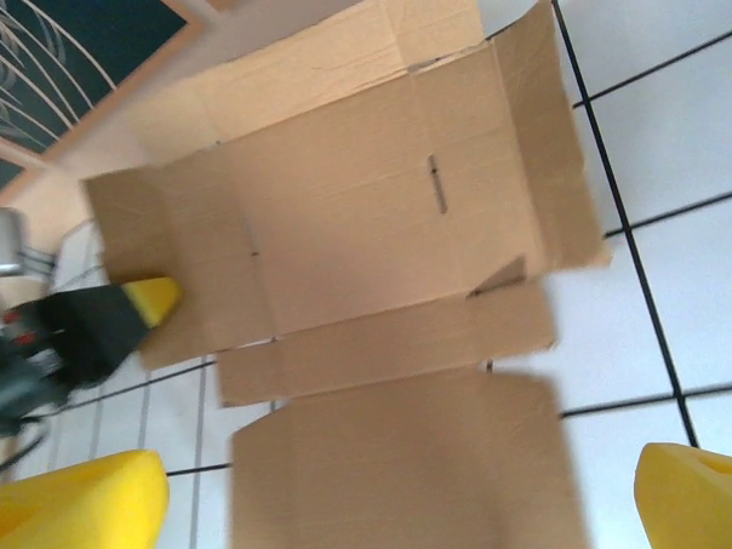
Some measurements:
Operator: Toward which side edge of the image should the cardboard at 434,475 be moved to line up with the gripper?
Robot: Left.
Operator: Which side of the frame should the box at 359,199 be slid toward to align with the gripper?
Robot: Right.
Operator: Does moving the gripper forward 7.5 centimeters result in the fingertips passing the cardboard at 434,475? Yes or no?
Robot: No.
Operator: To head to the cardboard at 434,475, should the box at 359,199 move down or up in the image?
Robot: Down.
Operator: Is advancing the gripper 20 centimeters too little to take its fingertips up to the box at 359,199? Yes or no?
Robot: Yes.
